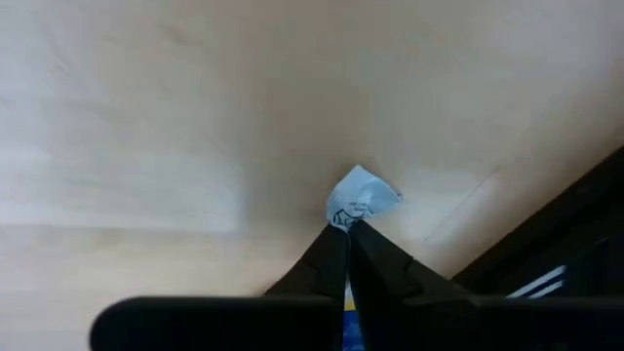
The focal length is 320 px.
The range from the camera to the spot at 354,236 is 3.5 inches.
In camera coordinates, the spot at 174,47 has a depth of 2.5 inches.
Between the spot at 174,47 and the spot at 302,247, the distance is 3.5 inches.
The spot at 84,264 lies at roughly 4.6 inches from the camera.
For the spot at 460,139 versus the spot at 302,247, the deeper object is the spot at 302,247.
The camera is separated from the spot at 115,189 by 3.6 inches.
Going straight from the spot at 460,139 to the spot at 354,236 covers 1.6 inches.
